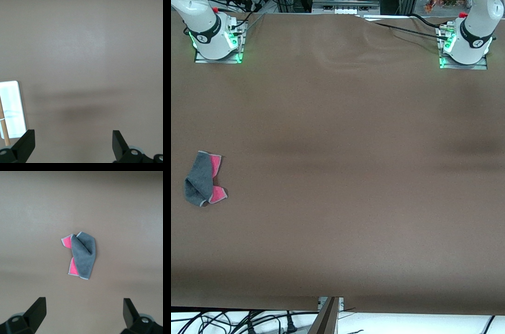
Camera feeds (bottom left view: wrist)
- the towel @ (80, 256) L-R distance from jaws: left 0.043 m
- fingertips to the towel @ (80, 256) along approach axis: 0.397 m
